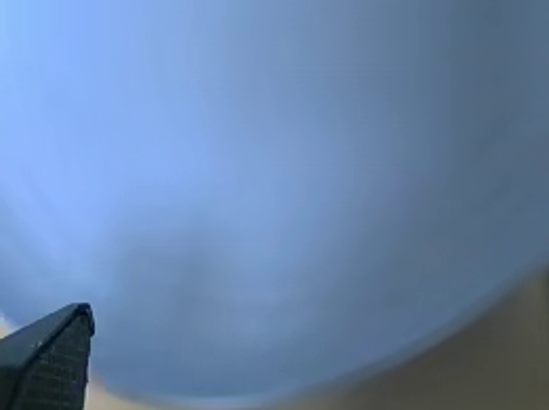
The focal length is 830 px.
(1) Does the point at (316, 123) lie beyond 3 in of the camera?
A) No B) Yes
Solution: B) Yes
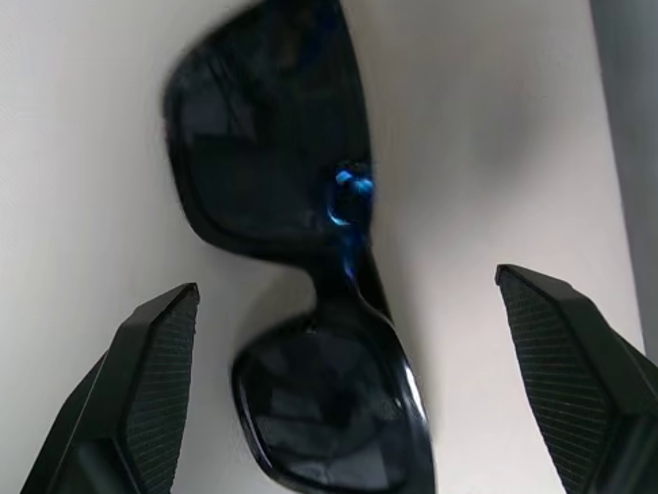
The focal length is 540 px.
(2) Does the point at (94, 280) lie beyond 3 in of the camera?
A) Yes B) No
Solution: A) Yes
